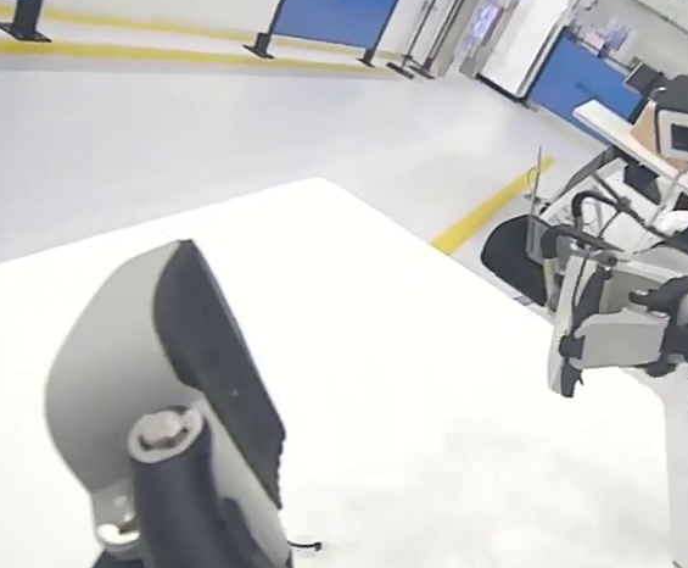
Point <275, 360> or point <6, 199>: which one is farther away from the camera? point <6, 199>
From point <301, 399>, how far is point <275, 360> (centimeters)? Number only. 4.6
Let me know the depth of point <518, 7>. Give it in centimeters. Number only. 482.9
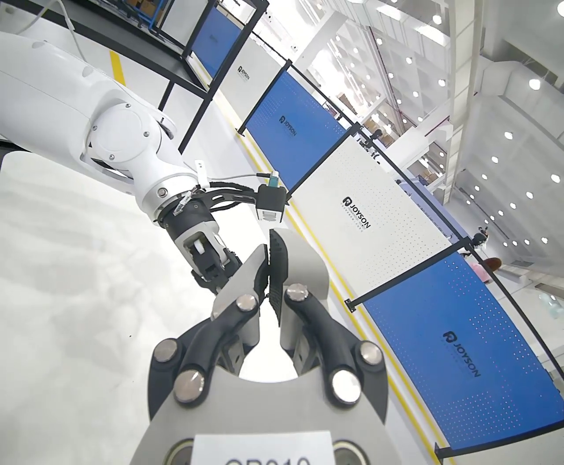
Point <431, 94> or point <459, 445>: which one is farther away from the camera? point <431, 94>
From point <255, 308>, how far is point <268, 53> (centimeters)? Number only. 274.6
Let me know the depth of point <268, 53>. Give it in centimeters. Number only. 208.7
